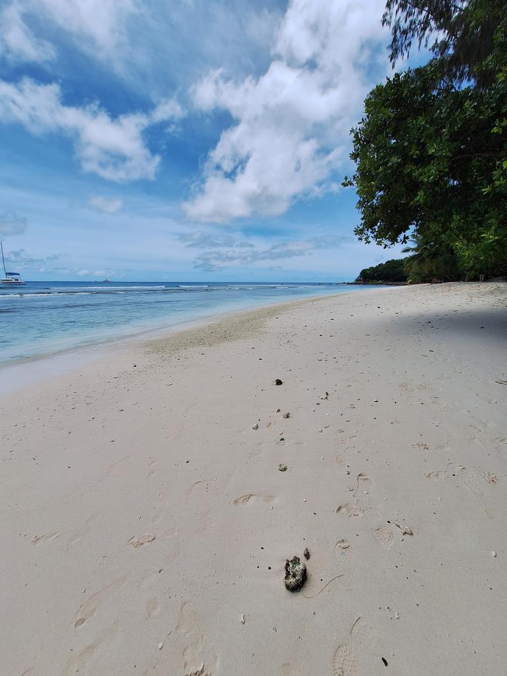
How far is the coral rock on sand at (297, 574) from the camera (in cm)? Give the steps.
Edge pixels: (295, 556), (295, 592)
Physical size ≈ 23.6 cm
Size in the image = 592 - 556 = 36 px
Focal length ≈ 290 px
Distance = focal length * physical size / size in the image = 290 * 23.6 / 36 = 190.1 cm
